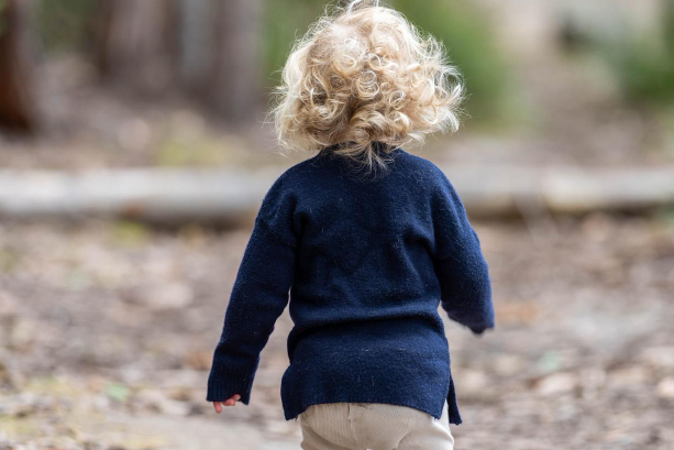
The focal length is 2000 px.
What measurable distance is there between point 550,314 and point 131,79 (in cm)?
1048

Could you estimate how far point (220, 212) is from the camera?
48.5 feet

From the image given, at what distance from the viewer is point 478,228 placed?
15895mm

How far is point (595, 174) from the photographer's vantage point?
17002 millimetres

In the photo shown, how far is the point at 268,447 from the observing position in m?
7.30

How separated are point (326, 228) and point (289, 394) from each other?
0.41 m

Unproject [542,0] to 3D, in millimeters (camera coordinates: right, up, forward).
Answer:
(4968, 5417, 48525)

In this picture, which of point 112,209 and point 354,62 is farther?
point 112,209

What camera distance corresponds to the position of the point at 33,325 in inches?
385

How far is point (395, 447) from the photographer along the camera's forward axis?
15.5ft

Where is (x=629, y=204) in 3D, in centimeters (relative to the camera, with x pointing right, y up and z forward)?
(235, 17, 1607)

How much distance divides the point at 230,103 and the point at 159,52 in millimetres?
1941

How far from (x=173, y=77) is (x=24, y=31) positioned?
6464 millimetres

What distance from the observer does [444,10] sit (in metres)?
26.8

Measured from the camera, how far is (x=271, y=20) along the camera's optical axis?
24.2 metres

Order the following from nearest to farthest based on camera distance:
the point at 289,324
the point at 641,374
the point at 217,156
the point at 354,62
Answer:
1. the point at 354,62
2. the point at 641,374
3. the point at 289,324
4. the point at 217,156

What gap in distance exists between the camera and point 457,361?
32.4 feet

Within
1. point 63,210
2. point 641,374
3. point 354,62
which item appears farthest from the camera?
point 63,210

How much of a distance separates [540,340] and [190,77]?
12361 millimetres

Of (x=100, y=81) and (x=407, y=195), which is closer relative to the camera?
(x=407, y=195)

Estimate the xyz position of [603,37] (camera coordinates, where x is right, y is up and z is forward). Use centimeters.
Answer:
(397, 278, 2991)

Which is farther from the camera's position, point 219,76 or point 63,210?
point 219,76

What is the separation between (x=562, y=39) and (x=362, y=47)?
3886 centimetres
